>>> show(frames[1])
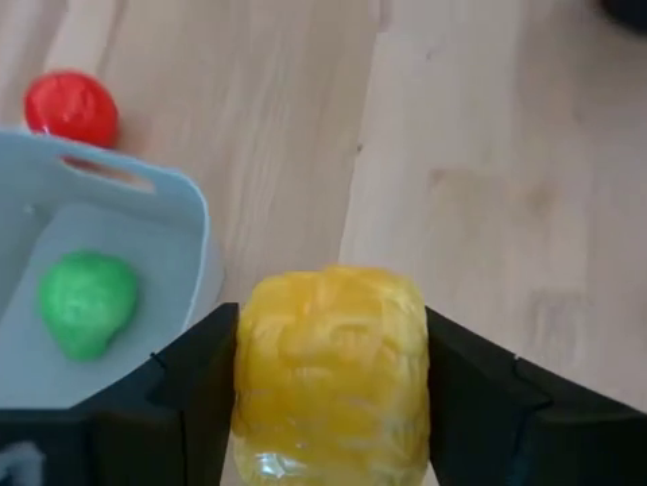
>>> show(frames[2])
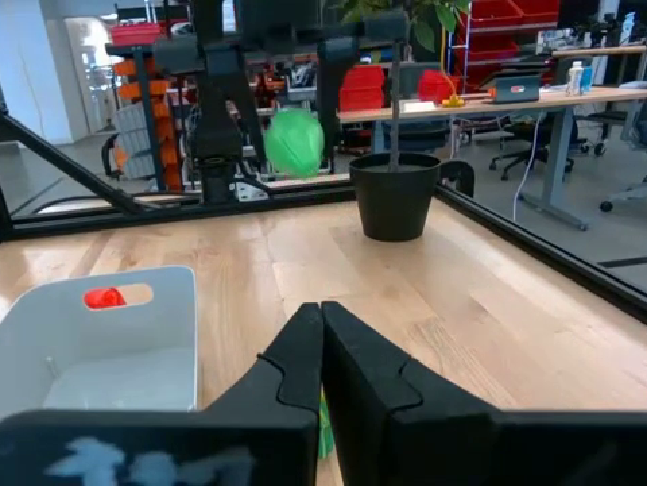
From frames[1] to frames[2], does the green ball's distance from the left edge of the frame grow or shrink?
Grow

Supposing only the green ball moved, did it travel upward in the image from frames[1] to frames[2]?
Yes

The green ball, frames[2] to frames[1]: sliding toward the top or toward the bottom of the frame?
Toward the bottom

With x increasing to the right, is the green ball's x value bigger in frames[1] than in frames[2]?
No

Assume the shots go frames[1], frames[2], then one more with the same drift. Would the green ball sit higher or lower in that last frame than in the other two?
Higher

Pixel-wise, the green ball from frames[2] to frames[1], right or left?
Left

